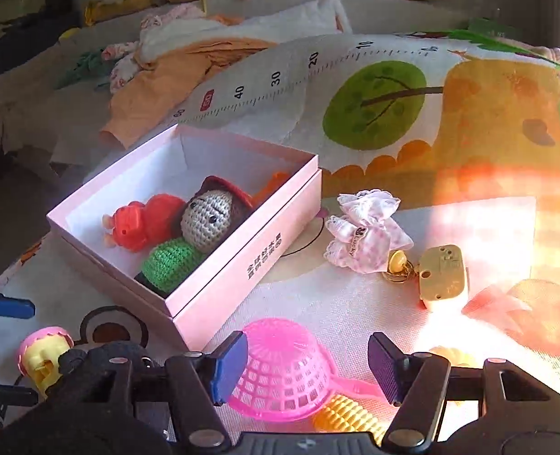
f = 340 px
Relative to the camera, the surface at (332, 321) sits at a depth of 0.25 metres.
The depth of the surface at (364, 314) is 0.26 metres.
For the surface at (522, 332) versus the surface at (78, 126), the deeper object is the surface at (78, 126).
